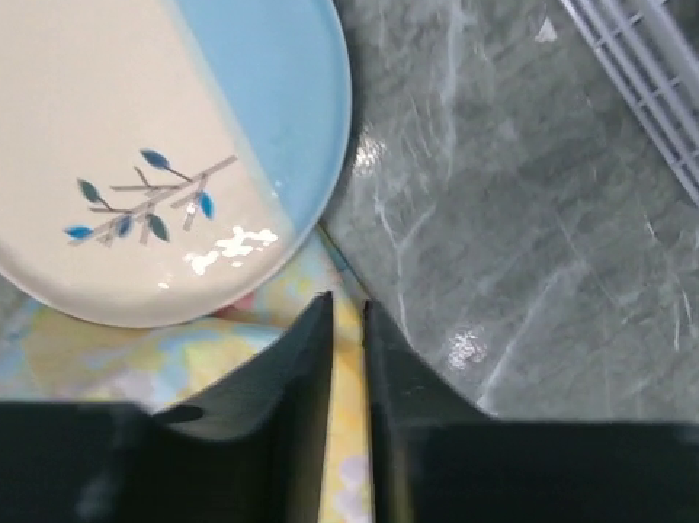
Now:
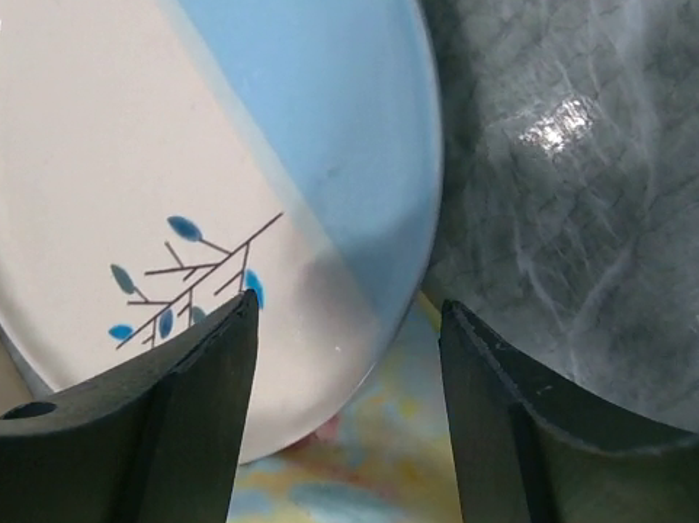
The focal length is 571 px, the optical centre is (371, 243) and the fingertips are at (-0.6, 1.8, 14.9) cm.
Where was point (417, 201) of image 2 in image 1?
[329, 165]
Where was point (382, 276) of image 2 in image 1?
[300, 203]
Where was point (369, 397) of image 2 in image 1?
[278, 280]
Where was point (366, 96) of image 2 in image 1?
[306, 95]
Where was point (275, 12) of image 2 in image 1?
[251, 30]
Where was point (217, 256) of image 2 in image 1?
[178, 180]
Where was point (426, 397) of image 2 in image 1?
[314, 280]
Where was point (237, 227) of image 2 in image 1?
[199, 163]
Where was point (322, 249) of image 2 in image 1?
[262, 185]
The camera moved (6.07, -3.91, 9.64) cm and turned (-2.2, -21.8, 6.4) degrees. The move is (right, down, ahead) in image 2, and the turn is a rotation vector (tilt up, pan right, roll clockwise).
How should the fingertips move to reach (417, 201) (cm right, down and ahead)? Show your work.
In image 1: (329, 165)
Lens distortion: small
With the camera's turn undone = (329, 165) rotated by (2.2, 21.8, -6.4) degrees = (542, 131)
Parallax in x = 542 - 417 = 125 px
Pixels from centre = 542 - 371 = 171 px
Depth = (focal length × move right - pixels from centre × move ahead) / parallax = (571 × 6.07 - 171 × 9.64) / 125 = (3465.97 - 1648.44) / 125 = 1817.53 / 125 = 14.5 cm
Right of the camera = (x - centre x) × depth / focal length = (417 - 371) × 14.5 / 571 = 1.2 cm
Down from the camera = (y - centre y) × depth / focal length = (201 - 243) × 14.5 / 571 = -1.1 cm
Offset = (right, down, depth) - fingertips = (1.2, -1.1, 14.5) - (-0.6, 1.8, 14.9) = (1.8, -2.9, -0.4) cm
If I closed now, would that point be between the fingertips? no
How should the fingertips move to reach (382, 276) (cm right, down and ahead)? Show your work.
In image 1: (300, 203)
Lens distortion: small
With the camera's turn undone = (300, 203) rotated by (2.2, 21.8, -6.4) degrees = (515, 175)
Parallax in x = 515 - 382 = 133 px
Pixels from centre = 515 - 371 = 144 px
Depth = (focal length × move right - pixels from centre × move ahead) / parallax = (571 × 6.07 - 144 × 9.64) / 133 = (3465.97 - 1388.16) / 133 = 2077.81 / 133 = 15.6 cm
Right of the camera = (x - centre x) × depth / focal length = (382 - 371) × 15.6 / 571 = 0.3 cm
Down from the camera = (y - centre y) × depth / focal length = (276 - 243) × 15.6 / 571 = 0.9 cm
Offset = (right, down, depth) - fingertips = (0.3, 0.9, 15.6) - (-0.6, 1.8, 14.9) = (0.9, -0.9, 0.7) cm
If I closed now, would that point be between the fingertips? maybe
